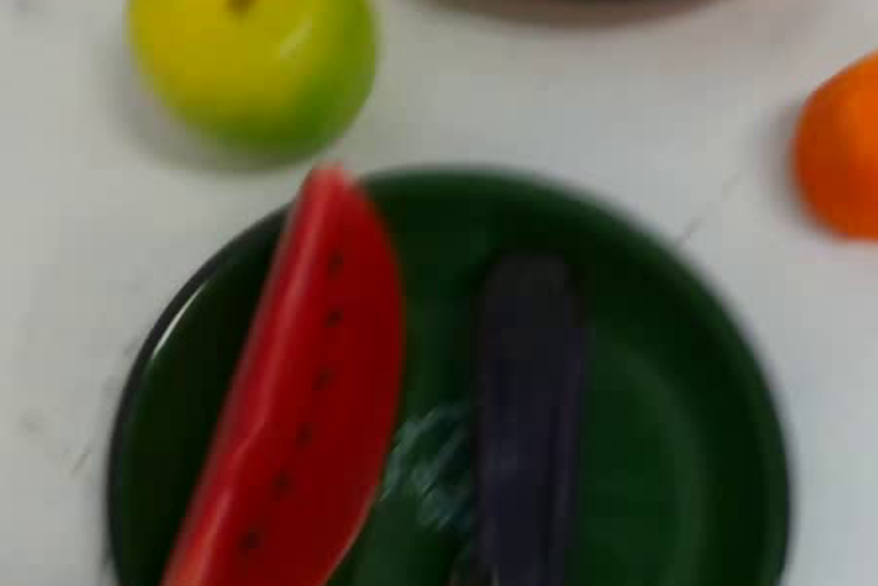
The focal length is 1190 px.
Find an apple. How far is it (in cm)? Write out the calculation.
Pixel: (255, 56)
Opposite edges: (141, 72), (373, 72)
Size in pixels = 373 - 141 = 232 px
Real size ≈ 7.4 cm
Depth = focal length × real size / size in pixels = 1190 × 7.4 / 232 = 38.0 cm
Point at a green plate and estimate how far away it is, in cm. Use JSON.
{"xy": [695, 474], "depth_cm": 40.3}
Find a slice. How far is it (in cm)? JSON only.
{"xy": [300, 425], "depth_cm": 34.5}
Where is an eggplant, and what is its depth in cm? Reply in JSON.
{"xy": [529, 474], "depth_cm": 37.9}
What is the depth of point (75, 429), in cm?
40.4
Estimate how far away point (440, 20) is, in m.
0.443
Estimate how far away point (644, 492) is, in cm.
40.3
